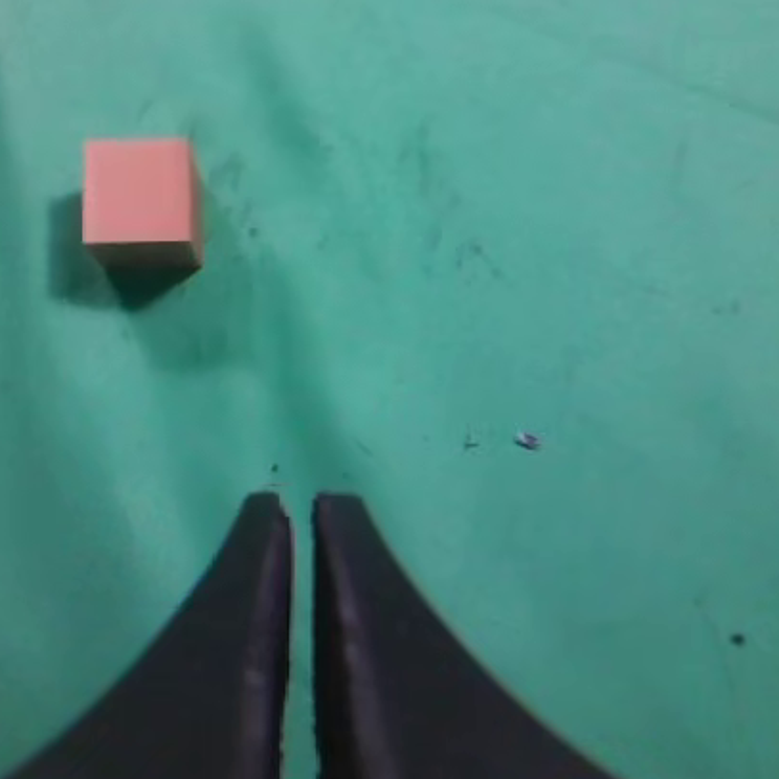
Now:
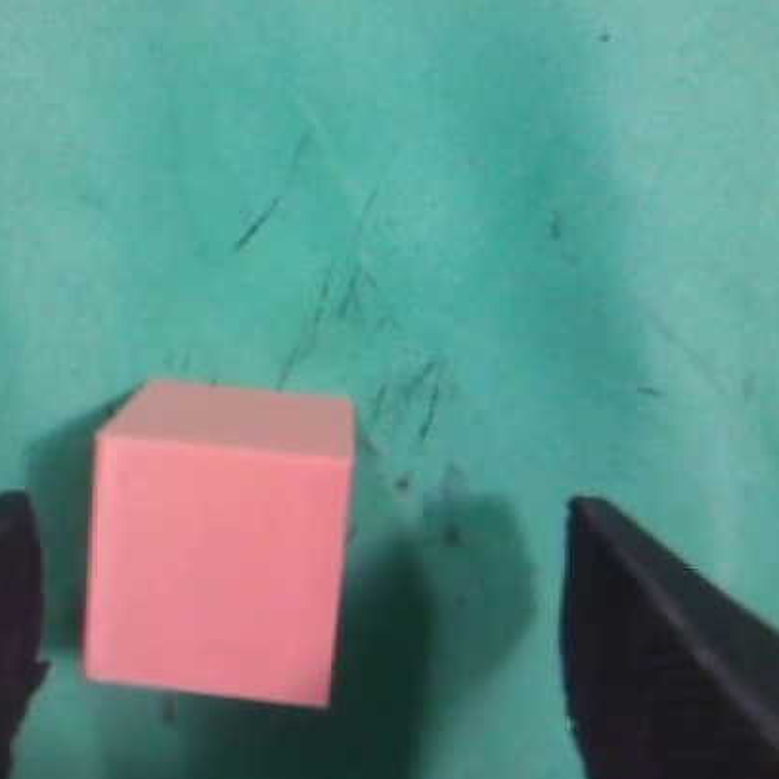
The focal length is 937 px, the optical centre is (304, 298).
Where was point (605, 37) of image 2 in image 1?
[292, 12]
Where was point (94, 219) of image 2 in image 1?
[69, 104]
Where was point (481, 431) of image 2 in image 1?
[260, 182]
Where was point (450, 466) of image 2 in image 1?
[247, 198]
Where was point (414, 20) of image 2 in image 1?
[209, 11]
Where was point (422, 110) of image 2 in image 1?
[216, 46]
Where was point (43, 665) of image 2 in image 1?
on the gripper
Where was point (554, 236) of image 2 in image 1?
[281, 93]
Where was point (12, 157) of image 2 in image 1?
[30, 81]
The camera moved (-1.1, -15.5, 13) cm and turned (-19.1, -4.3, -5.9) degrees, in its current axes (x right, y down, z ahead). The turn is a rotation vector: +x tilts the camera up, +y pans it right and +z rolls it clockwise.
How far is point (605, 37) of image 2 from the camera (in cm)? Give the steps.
Same point in image 1: (292, 12)
Lens distortion: small
Without the rotation = (292, 12) rotated by (19.1, 4.3, 5.9) degrees = (421, -382)
Parallax in y = -382 - 37 = -419 px
Pixels from centre = -382 - 298 = -680 px
Depth = (focal length * move down - pixels from centre * move ahead) / parallax = (937 * (-15.5) - (-680) * 13) / (-419) = (-14523.5 - (-8840)) / (-419) = -5683.5 / (-419) = 13.6 cm
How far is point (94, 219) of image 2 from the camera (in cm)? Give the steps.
Same point in image 1: (69, 104)
Lens distortion: small
Without the rotation = (69, 104) rotated by (19.1, 4.3, 5.9) degrees = (156, -278)
Parallax in y = -278 - 219 = -497 px
Pixels from centre = -278 - 298 = -576 px
Depth = (focal length * move down - pixels from centre * move ahead) / parallax = (937 * (-15.5) - (-576) * 13) / (-497) = (-14523.5 - (-7488)) / (-497) = -7035.5 / (-497) = 14.2 cm
